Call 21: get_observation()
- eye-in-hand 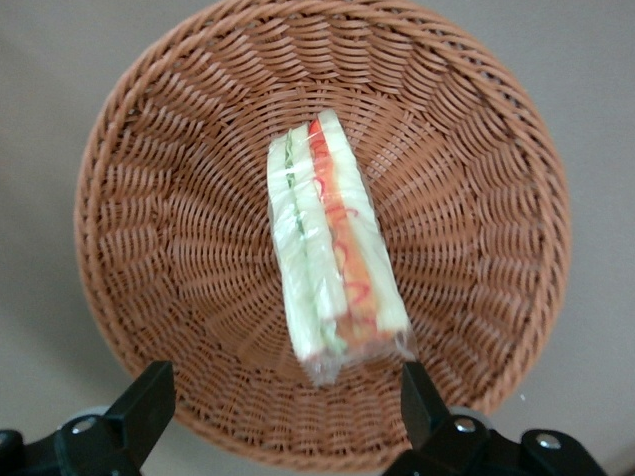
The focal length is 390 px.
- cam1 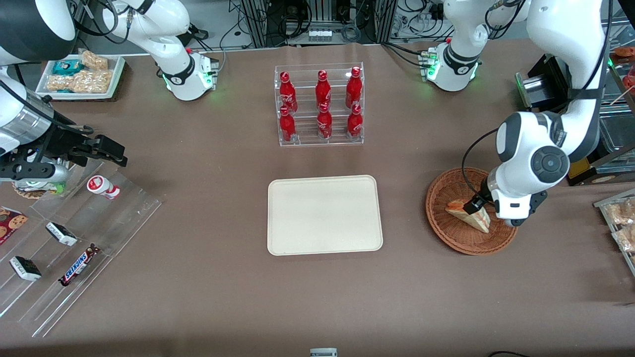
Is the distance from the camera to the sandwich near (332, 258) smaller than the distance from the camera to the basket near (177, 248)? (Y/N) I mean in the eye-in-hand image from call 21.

Y

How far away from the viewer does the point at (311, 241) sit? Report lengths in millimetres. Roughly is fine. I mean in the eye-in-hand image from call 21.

About 174 millimeters

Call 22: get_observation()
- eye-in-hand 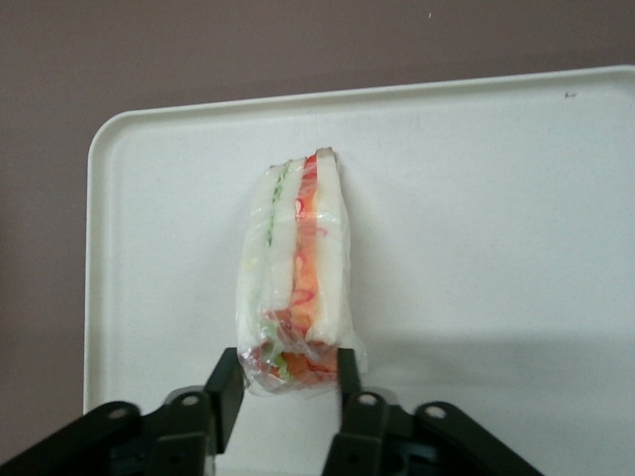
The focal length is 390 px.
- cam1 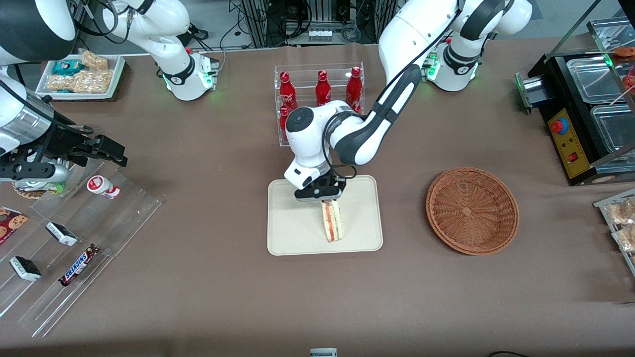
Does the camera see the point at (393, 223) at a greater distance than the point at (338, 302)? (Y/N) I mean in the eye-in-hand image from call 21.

Y

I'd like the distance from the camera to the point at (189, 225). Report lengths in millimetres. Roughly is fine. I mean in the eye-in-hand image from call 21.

About 278 millimeters

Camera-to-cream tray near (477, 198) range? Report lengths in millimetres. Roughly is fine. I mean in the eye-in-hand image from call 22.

About 240 millimeters

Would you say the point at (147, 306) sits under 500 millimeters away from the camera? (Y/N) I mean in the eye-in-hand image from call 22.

Y

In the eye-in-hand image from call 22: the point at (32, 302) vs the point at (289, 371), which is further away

The point at (32, 302)

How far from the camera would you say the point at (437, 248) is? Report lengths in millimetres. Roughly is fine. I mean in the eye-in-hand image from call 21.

About 258 millimeters

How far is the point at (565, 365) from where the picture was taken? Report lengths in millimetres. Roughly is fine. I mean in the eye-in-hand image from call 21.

About 277 millimeters

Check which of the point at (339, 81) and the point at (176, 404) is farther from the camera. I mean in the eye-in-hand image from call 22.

The point at (339, 81)

